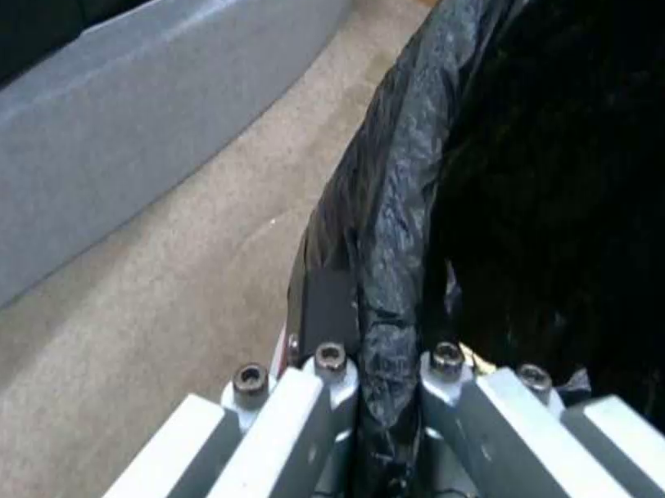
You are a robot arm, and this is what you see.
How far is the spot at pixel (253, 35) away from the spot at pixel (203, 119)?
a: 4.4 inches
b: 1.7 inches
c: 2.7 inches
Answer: a: 4.4 inches
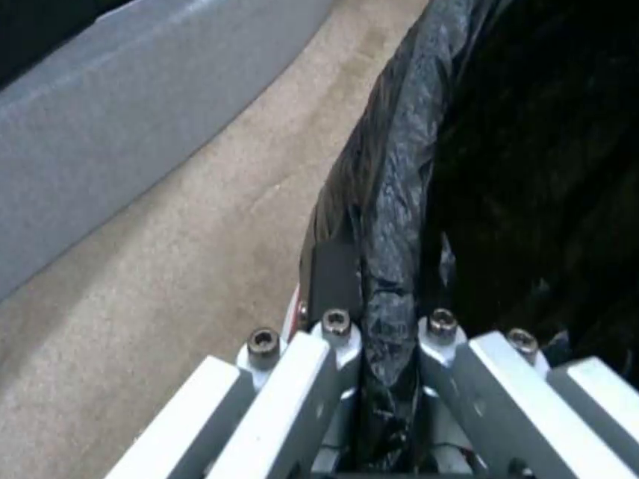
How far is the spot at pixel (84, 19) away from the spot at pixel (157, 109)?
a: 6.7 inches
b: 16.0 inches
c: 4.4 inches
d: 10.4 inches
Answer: c: 4.4 inches
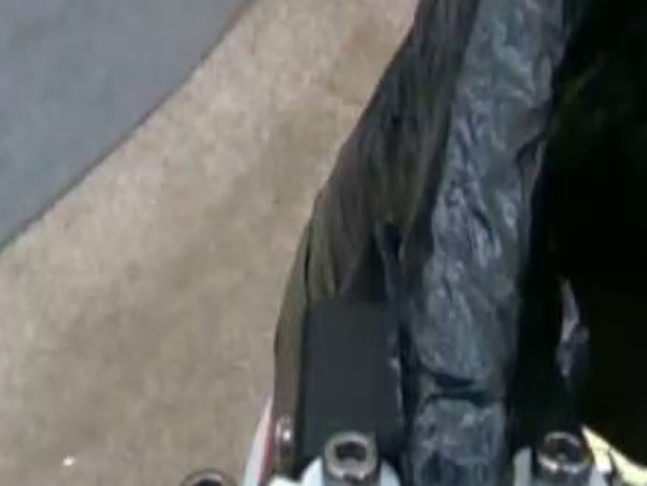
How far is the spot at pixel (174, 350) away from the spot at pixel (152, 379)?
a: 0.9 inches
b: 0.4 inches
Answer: a: 0.9 inches
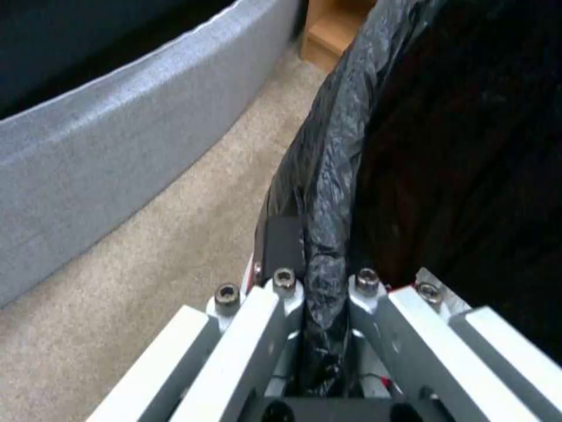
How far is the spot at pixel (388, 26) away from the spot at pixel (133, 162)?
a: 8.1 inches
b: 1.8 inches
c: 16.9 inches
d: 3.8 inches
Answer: c: 16.9 inches
